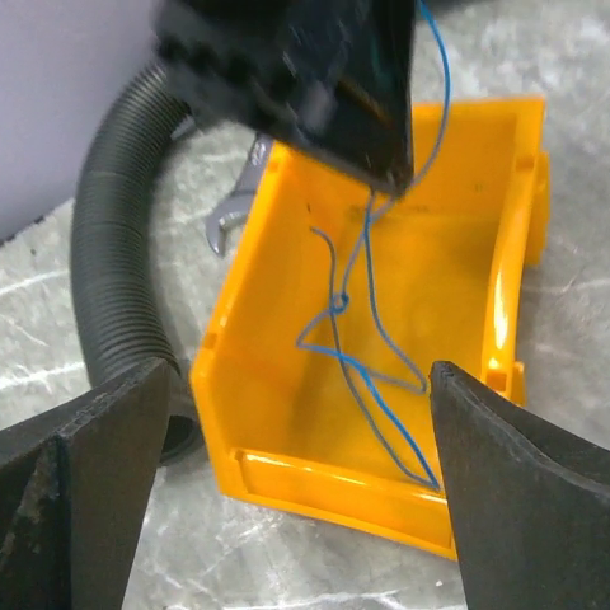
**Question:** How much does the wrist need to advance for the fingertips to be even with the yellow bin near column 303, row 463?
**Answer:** 1.3 cm

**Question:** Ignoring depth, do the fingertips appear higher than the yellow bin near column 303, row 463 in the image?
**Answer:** yes

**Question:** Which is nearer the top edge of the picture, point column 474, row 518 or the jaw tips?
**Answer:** the jaw tips

